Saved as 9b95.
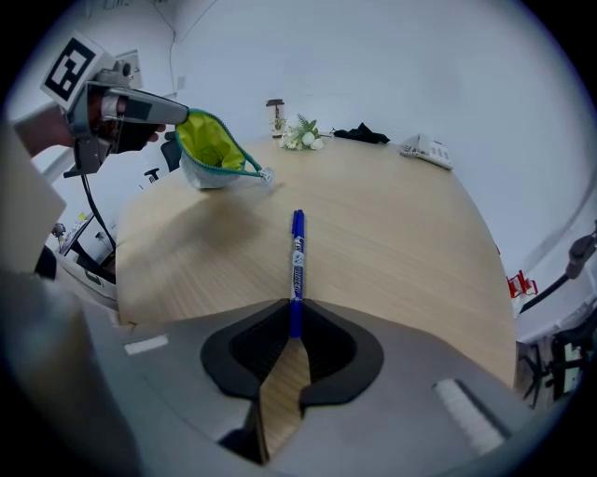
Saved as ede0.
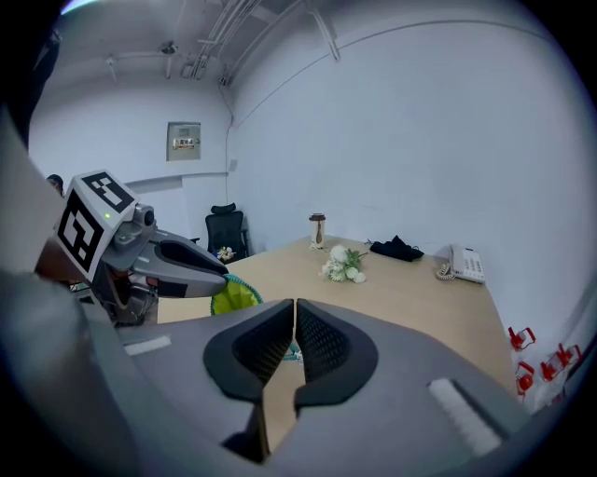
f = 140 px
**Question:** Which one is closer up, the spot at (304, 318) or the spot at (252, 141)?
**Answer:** spot at (304, 318)

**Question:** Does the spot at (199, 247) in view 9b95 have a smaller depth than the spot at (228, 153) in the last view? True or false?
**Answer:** true

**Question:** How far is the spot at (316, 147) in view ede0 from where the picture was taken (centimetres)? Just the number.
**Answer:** 91.8

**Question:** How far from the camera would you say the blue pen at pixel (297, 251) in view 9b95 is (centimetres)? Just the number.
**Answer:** 14.0

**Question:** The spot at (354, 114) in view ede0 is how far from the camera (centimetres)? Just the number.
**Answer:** 66.6

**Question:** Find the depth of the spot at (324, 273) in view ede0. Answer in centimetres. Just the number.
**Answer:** 50.6

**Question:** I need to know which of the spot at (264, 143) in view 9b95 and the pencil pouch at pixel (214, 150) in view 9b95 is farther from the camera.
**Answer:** spot at (264, 143) in view 9b95

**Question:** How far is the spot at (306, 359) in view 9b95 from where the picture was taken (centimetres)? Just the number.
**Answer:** 8.2

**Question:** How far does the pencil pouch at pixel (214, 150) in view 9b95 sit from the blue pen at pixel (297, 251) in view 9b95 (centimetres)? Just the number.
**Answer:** 18.0

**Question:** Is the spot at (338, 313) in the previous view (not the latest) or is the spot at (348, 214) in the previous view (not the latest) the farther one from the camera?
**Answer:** spot at (348, 214) in the previous view (not the latest)

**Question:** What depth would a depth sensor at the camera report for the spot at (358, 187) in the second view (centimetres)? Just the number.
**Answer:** 78.2

